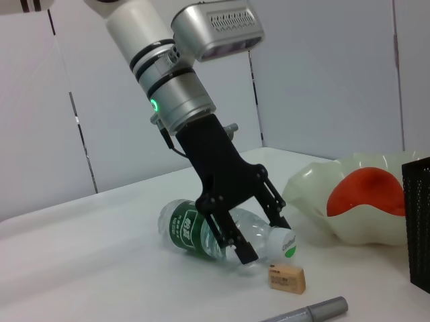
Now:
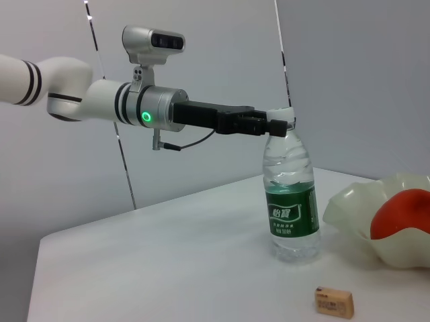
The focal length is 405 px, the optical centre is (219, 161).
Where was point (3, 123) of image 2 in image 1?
out of view
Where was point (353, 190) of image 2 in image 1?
[312, 169]
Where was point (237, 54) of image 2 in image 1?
hidden
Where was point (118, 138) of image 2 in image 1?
[77, 120]
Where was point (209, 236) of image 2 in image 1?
hidden
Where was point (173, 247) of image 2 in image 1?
[134, 230]
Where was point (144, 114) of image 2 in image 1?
moved
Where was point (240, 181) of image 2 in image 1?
hidden
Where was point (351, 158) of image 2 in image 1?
[312, 139]
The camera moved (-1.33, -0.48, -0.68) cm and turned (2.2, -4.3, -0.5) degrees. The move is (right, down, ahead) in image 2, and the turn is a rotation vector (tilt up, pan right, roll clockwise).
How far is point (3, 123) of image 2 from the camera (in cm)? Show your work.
Match in image 1: out of view, so can't triangulate
Depth ≈ 77.8 cm
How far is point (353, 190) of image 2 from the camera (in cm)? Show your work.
Match in image 1: (312, 169)
Lens distortion: small
Without the rotation = (312, 169) rotated by (-2.2, 4.3, 0.5) degrees = (345, 186)
Parallax in x = 345 - 353 = -8 px, too small to triangulate
Depth ≈ 55.8 cm
